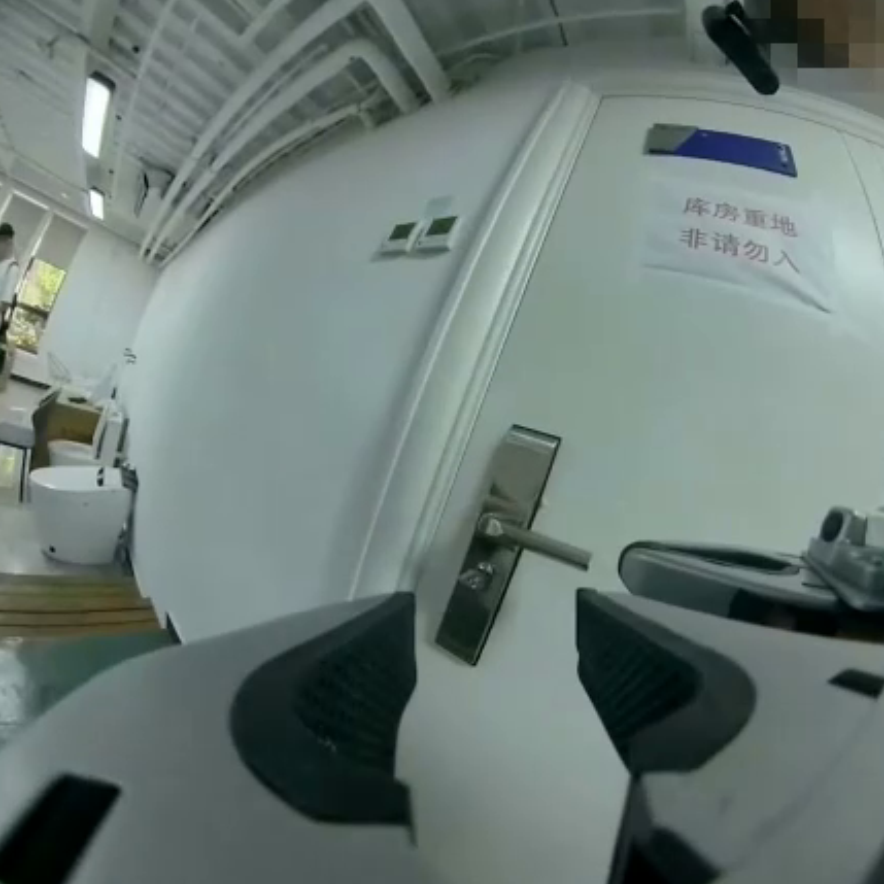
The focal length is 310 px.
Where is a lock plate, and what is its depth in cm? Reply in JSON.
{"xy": [522, 460], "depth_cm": 39.6}
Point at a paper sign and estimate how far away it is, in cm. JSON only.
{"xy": [734, 217], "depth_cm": 34.1}
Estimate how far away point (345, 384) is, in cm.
57.0
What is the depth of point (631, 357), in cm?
37.6
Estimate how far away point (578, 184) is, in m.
0.47
